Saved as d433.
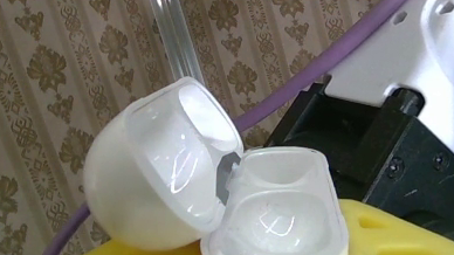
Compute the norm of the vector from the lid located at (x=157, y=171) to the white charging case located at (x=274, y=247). 19 mm
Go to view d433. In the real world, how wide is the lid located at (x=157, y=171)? 20 mm
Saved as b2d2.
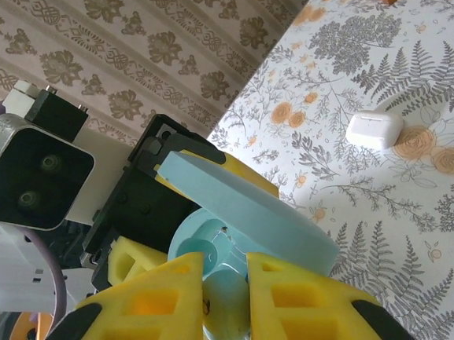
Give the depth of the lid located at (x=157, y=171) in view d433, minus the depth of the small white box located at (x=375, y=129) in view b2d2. -285 mm
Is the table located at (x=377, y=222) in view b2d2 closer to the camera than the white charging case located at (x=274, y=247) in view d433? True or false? false
